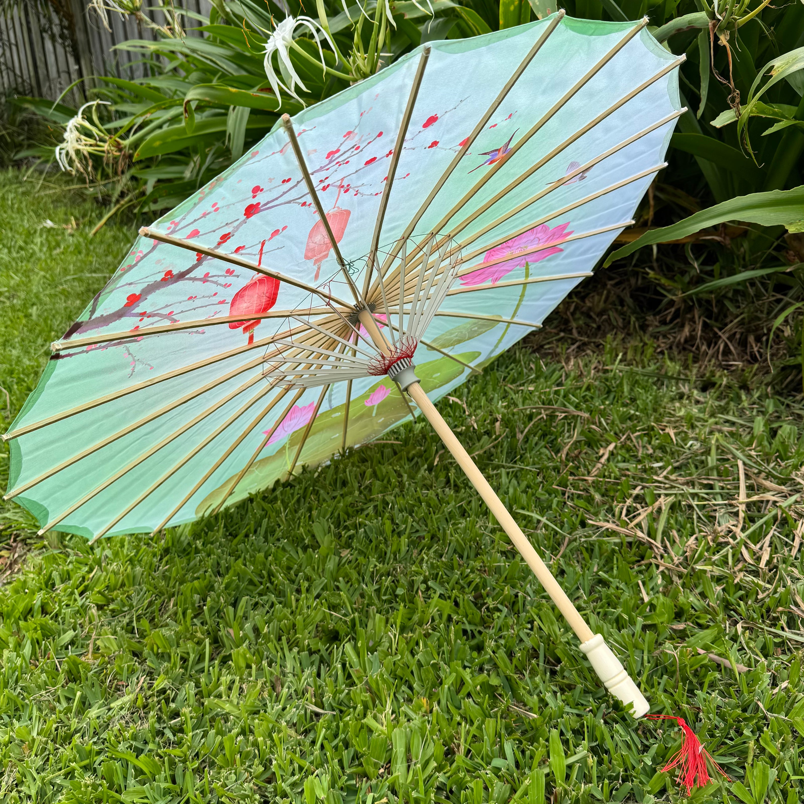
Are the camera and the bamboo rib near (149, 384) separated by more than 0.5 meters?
Yes.
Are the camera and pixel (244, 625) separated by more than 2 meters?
No.
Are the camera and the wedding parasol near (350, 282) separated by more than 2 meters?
No.
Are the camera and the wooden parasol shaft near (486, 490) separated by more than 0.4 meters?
Yes.
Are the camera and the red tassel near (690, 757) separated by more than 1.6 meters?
No.
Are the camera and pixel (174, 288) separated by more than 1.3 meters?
No.
